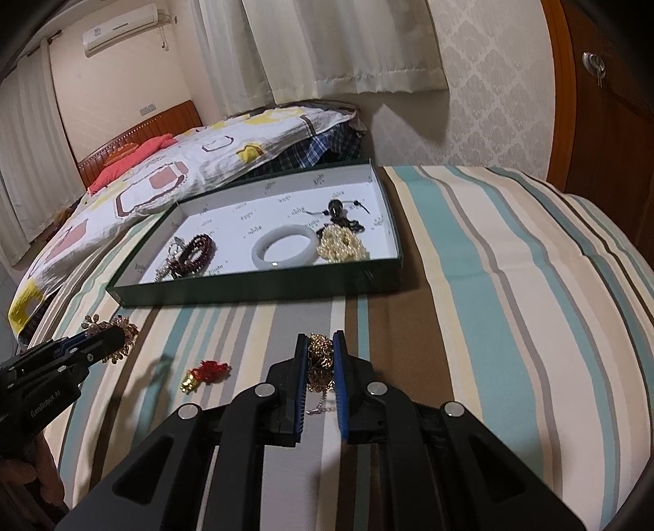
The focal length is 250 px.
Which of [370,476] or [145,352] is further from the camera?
[145,352]

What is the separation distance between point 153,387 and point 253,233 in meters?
0.206

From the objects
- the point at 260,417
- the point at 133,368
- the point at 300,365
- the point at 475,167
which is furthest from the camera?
the point at 475,167

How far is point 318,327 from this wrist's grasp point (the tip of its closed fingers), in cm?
5.3

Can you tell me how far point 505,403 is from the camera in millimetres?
107

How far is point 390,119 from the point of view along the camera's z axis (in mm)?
747

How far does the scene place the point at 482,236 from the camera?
214 mm

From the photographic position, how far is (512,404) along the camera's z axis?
0.104 metres

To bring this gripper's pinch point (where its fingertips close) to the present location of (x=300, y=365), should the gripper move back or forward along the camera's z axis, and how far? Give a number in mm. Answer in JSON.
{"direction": "back", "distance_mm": 40}

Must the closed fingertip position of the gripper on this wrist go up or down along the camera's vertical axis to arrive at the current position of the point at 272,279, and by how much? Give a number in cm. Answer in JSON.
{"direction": "up", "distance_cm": 3.7}

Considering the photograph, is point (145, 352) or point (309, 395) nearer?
point (309, 395)

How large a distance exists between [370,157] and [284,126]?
0.393 m

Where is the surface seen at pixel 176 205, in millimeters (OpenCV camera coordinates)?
(-249, -131, 372)

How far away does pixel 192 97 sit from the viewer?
1.885 meters

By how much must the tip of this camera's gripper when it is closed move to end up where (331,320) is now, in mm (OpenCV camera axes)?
(8, -7, 55)

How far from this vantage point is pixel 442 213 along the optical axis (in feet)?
0.829

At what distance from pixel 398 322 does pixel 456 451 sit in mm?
129

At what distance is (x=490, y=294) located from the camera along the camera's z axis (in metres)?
0.166

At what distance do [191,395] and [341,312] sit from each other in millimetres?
132

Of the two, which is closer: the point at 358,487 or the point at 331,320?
the point at 358,487

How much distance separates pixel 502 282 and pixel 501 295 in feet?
0.049

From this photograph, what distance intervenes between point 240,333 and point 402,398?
0.151 m

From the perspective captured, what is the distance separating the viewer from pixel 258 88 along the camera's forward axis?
1.004m

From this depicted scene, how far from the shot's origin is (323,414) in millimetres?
134

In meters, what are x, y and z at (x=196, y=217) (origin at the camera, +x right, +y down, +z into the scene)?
(-0.207, -0.107, 0.379)

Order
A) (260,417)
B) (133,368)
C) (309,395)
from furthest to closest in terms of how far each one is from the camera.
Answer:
(133,368) → (309,395) → (260,417)

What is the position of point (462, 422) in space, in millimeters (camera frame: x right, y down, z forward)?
(40, 40, 53)
